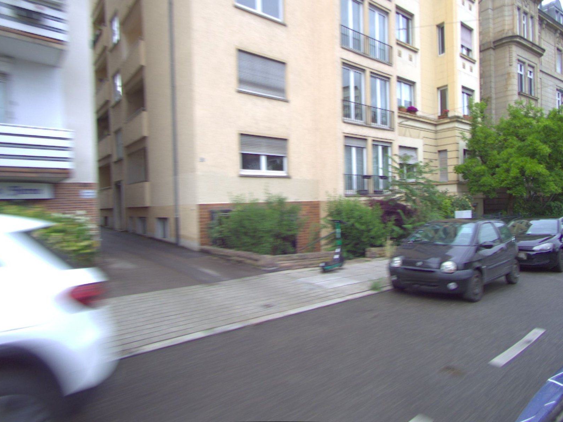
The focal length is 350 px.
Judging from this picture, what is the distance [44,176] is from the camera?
24.5 feet

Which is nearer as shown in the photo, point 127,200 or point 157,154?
point 157,154

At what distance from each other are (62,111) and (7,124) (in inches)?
45.5

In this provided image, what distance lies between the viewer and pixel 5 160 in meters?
7.05

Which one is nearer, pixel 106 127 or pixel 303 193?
pixel 303 193

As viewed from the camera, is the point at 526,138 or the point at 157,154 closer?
the point at 157,154

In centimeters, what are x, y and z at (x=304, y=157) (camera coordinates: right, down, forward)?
(90, -205, 1390)

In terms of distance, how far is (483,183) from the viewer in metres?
17.8

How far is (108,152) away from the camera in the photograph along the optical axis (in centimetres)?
1874

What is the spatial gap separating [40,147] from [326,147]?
9.67 metres

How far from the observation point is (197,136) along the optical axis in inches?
437

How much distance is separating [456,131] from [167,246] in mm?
16422

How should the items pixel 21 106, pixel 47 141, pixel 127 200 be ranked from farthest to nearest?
1. pixel 127 200
2. pixel 21 106
3. pixel 47 141

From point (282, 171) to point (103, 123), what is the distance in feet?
45.2

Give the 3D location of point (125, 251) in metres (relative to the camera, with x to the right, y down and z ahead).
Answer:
(-5.01, 1.25, 11.21)

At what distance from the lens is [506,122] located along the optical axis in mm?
18718

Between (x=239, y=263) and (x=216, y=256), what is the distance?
1362 millimetres

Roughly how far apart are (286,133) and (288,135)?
0.38ft

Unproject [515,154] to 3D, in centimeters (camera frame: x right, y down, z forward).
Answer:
(1126, -263, 1688)

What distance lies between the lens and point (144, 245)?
12.6m

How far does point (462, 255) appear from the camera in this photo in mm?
6117

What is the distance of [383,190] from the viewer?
15186mm

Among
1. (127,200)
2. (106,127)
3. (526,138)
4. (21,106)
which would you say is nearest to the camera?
(21,106)
